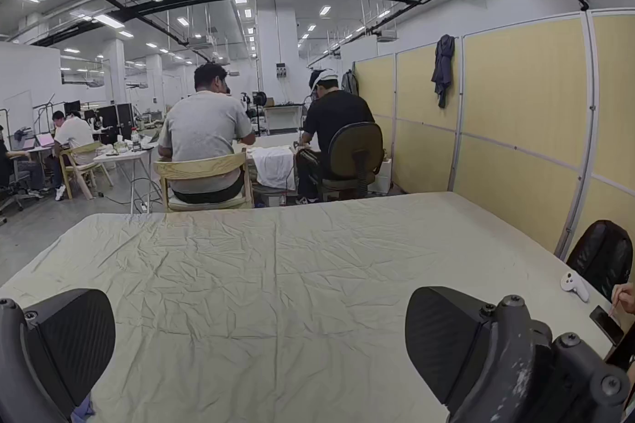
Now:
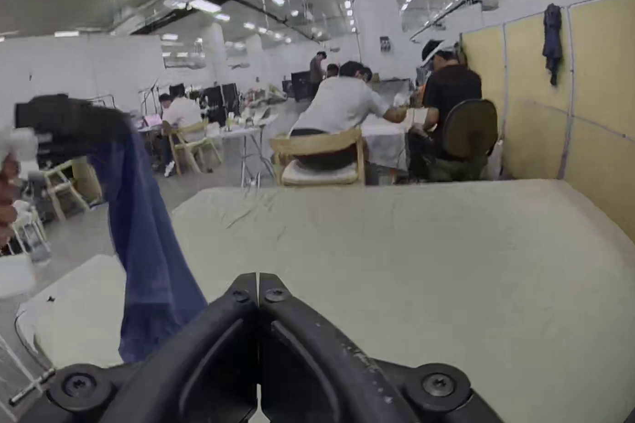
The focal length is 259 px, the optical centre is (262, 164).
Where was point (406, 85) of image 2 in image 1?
[300, 109]
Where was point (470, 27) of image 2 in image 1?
[363, 56]
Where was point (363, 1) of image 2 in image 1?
[264, 29]
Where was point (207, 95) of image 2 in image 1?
[102, 115]
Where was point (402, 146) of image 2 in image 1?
[291, 167]
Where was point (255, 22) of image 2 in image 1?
[158, 42]
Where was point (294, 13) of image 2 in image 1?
[197, 35]
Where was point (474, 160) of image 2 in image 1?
[360, 179]
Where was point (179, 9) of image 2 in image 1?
[84, 22]
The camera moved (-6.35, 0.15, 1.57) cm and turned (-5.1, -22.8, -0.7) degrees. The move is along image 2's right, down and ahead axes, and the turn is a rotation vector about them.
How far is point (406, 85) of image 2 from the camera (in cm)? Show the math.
Match in image 1: (300, 109)
Lens distortion: too large to triangulate
Estimated depth ≈ 540.2 cm
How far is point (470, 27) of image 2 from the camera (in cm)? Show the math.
Match in image 1: (363, 56)
Lens distortion: too large to triangulate
Estimated depth ≈ 222.6 cm
